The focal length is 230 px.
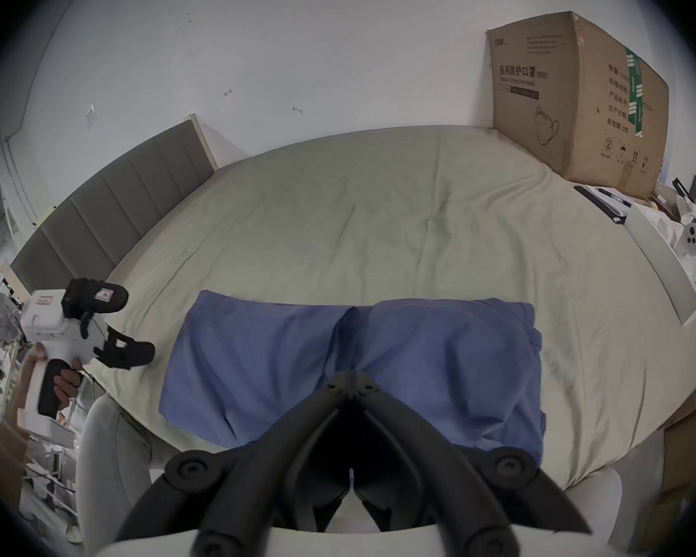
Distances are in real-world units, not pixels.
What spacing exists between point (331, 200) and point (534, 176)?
20.11 inches

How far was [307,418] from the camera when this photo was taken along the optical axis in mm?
68

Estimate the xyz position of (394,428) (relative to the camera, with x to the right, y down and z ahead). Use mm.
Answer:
(14, 47, 61)

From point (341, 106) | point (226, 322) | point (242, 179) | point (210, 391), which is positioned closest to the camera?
point (210, 391)

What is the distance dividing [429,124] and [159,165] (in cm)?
125.3

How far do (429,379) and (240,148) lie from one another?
4.453 ft

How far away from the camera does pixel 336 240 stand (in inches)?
14.04

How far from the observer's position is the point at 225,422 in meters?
0.155

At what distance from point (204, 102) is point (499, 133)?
145.3cm

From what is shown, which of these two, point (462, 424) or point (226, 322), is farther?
point (226, 322)

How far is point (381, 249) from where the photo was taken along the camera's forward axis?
1.057 ft

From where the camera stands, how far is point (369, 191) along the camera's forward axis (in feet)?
1.480

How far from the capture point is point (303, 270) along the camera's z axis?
32.6cm

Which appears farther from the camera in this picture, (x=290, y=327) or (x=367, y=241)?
(x=367, y=241)

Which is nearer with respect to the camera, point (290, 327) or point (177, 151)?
point (290, 327)

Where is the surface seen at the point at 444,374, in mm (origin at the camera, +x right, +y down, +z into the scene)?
(72, 72, 153)

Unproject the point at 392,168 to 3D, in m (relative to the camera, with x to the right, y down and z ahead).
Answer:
(0.110, -0.268, 0.516)

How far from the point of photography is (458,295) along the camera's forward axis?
0.245 meters

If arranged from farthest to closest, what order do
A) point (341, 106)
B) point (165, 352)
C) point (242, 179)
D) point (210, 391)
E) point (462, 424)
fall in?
point (341, 106), point (242, 179), point (165, 352), point (210, 391), point (462, 424)

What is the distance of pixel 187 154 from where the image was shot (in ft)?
2.895

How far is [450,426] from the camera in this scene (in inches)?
5.11

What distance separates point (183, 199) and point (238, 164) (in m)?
0.327

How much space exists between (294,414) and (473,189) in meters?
0.479
